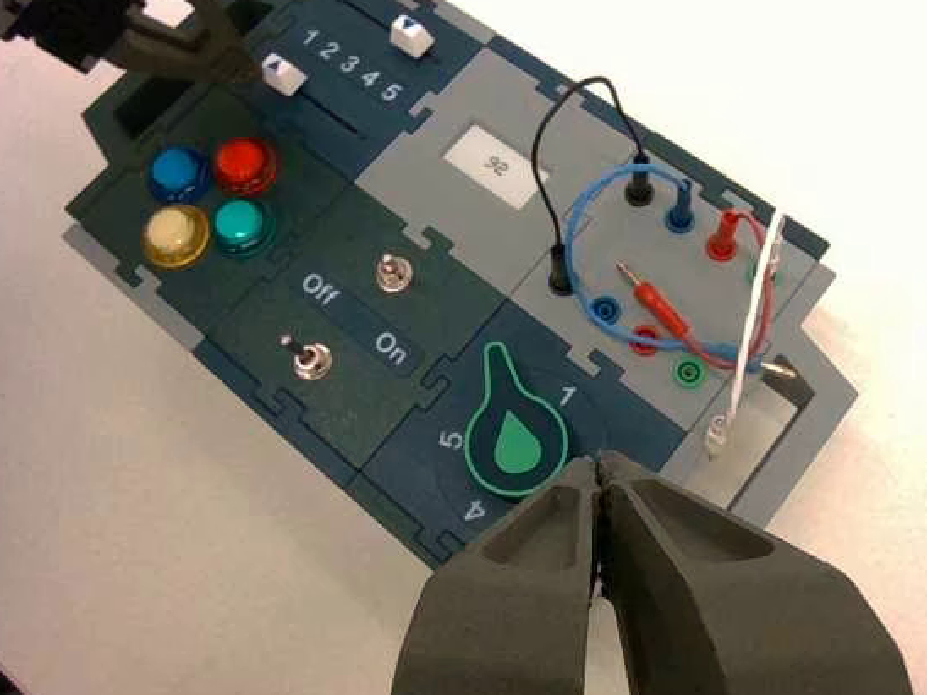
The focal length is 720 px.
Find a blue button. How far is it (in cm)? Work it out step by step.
Position in the image: (178, 183)
Endpoints: (149, 175), (208, 175)
Span in pixels = 208 − 149 = 59 px
Physical span ≈ 2.8 cm
Depth = focal length × physical span ÷ span in pixels = 720 × 2.8 ÷ 59 = 34.2 cm
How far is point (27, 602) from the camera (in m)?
0.391
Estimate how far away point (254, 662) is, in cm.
37.3
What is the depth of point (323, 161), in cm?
35.9
